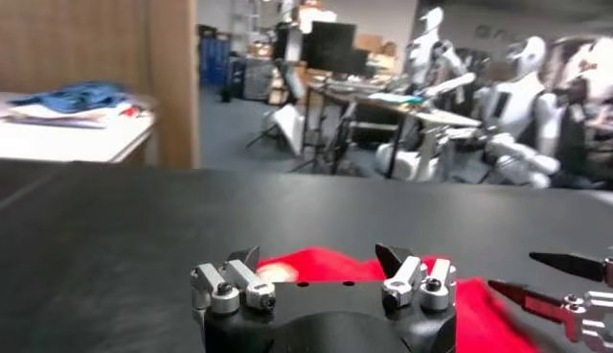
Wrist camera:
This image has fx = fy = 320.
Relative to the camera, the spot at (114, 283) sits at a depth of 30.7 centimeters.
Of the two, the spot at (34, 24) and the spot at (450, 181), the farther is the spot at (450, 181).
Taking depth into account, the spot at (528, 210) and the spot at (237, 88) are 613.4 centimeters apart.
Relative to the camera, the spot at (528, 210) sits at a depth of 62.0 centimeters.
